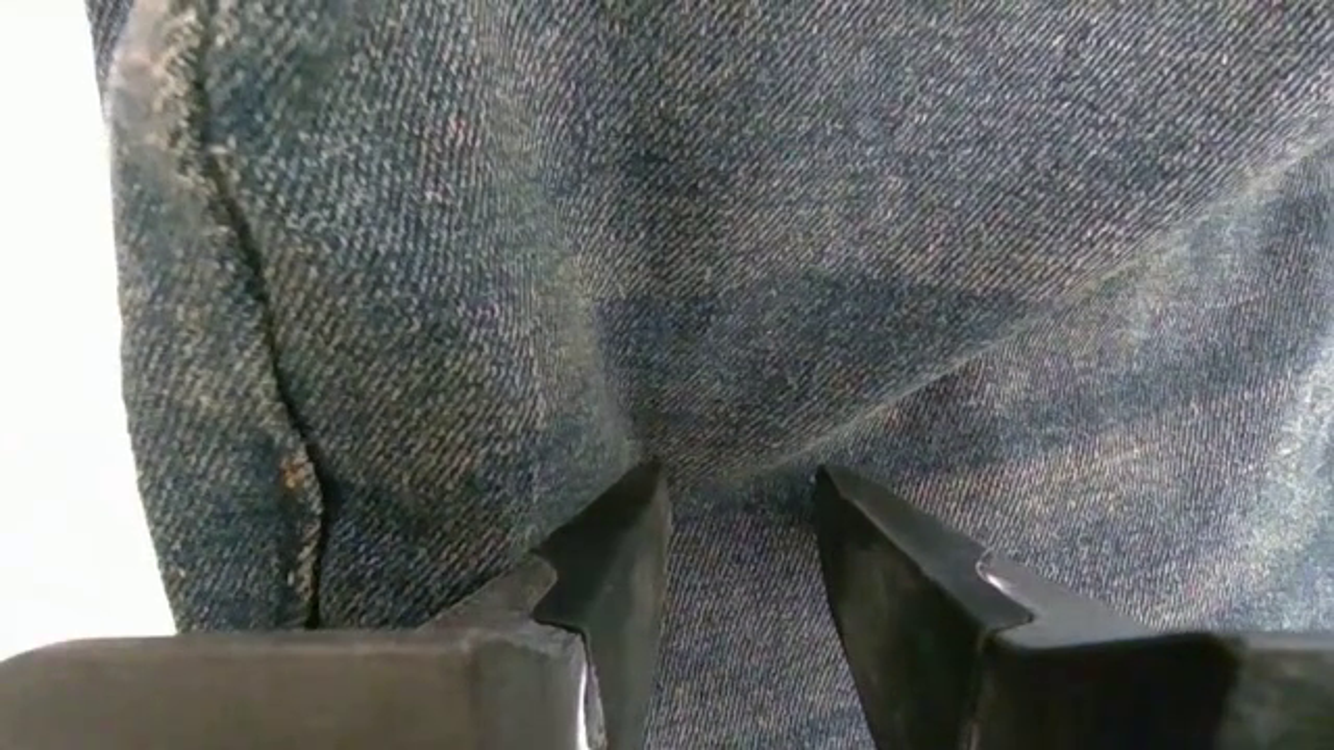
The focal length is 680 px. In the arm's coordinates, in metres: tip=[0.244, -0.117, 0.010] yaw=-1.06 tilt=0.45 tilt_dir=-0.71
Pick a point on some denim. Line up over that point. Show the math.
Denim: at (730, 376)
Spot straight below the gripper: (725, 493)
Error right in the image ≈ -0.002 m
Error up in the image ≈ 0.021 m
Image right, in the arm's axes = (cos(yaw), sin(yaw)) = (cos(-1.06), sin(-1.06)) = (0.489, -0.872)
Image up, in the arm's axes = (-sin(yaw), cos(yaw)) = (0.872, 0.489)
Move = error right · image right + error up · image up = -0.002 · (0.489, -0.872) + 0.021 · (0.872, 0.489) = (0.017, 0.012) m
Goal = tip + move = (0.244, -0.117) + (0.017, 0.012) = (0.261, -0.105) m
Length of the move = √(0.017² + 0.012²) = 0.021 m
Already lined up (within 0.02 m)? 0.021 ≥ 0.02, so no
